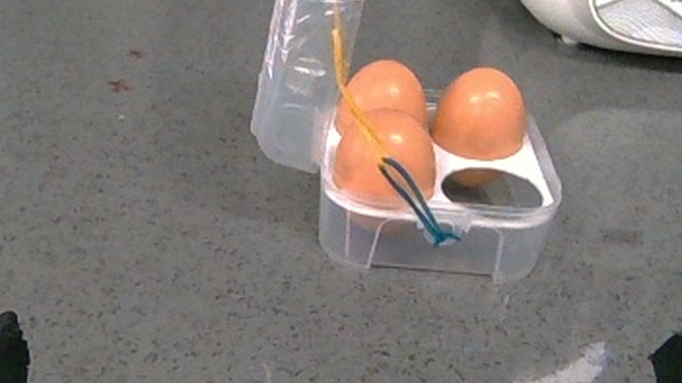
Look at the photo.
### If the image were cropped to keep only x < width / 2, would the part of the box at (500, 224) be cut out?
Yes.

### If this photo were mirrored side-to-side, on which side of centre would the box at (500, 224) be: left or right?
Left.

